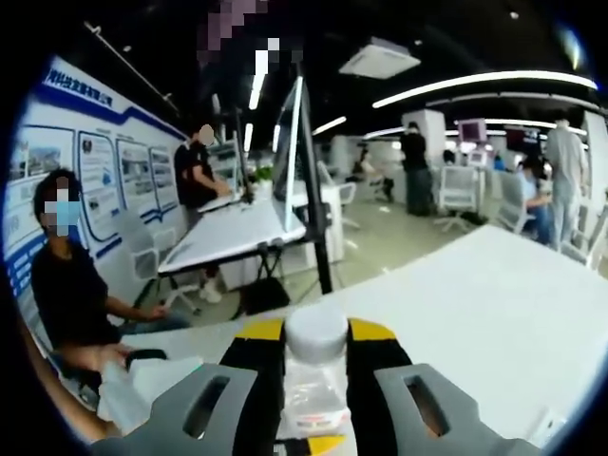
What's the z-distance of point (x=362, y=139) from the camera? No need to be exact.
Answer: Approximately 4.4 m.
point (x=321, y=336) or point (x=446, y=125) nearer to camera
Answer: Going with point (x=321, y=336).
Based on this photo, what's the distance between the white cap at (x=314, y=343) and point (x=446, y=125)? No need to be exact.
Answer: Around 5.7 m, point to point.
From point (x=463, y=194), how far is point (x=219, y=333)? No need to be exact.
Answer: Roughly 2.8 m in a straight line.
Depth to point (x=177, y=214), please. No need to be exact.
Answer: About 3.3 m.
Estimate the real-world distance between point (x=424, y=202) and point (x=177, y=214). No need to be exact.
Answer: I'd say 4.5 m.
